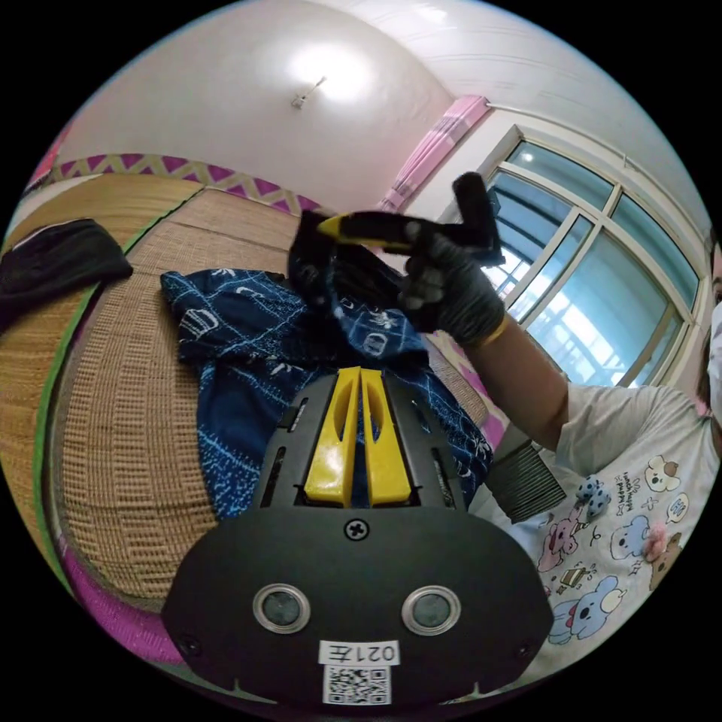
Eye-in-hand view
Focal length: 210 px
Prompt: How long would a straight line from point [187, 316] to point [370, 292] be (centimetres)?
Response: Best guess: 63.7 cm.

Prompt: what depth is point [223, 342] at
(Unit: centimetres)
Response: 27.8 cm, roughly.

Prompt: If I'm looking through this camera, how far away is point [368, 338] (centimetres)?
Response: Its depth is about 58.1 cm.

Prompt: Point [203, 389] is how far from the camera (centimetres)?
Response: I'd say 22.0 cm.

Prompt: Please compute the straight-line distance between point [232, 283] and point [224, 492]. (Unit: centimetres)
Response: I get 43.6 cm.

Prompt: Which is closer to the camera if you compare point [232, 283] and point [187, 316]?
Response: Should be point [187, 316].

